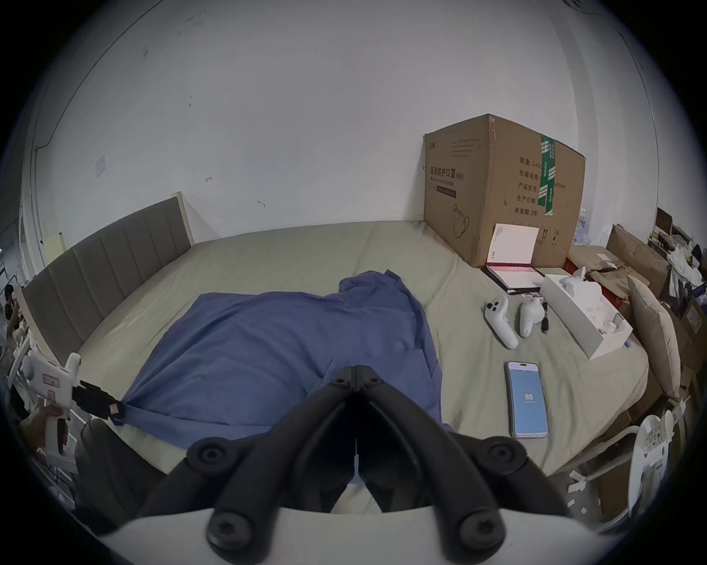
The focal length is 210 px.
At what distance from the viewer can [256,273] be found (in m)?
0.65

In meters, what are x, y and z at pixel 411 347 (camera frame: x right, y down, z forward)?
(0.103, 0.114, 0.350)

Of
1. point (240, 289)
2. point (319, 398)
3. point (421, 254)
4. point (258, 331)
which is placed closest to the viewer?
point (319, 398)

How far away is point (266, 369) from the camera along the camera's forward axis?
1.071ft

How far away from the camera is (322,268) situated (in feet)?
2.14

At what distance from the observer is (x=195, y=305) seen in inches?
19.96

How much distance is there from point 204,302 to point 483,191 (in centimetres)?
89.7

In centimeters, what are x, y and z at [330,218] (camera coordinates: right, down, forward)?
(-13.1, -36.1, 113.3)

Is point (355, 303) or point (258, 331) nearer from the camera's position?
point (258, 331)

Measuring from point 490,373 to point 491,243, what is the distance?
45.3 cm

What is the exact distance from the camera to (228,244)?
3.241 ft

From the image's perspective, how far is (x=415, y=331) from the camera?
38.1cm

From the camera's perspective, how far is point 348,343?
14.79 inches

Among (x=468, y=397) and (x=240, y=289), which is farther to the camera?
(x=240, y=289)

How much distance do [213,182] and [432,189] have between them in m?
1.23

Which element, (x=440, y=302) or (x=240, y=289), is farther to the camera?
(x=240, y=289)

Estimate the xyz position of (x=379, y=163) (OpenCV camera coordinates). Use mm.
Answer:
(137, -628, 981)

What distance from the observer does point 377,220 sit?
1.15 meters

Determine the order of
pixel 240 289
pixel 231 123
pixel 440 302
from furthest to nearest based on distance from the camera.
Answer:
1. pixel 231 123
2. pixel 240 289
3. pixel 440 302

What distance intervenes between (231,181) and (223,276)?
2.290 feet

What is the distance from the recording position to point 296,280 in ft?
1.96

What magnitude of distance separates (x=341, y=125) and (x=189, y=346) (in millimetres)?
1115

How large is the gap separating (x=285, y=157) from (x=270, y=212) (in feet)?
1.04
